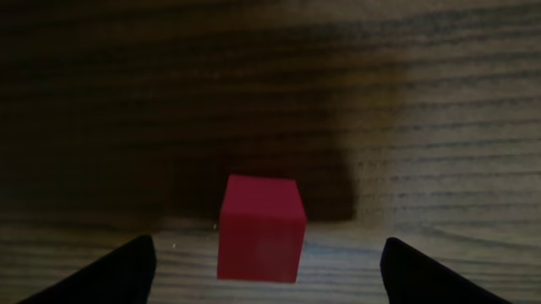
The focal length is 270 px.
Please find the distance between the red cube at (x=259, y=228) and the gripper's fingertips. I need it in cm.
About 2.3 centimetres.
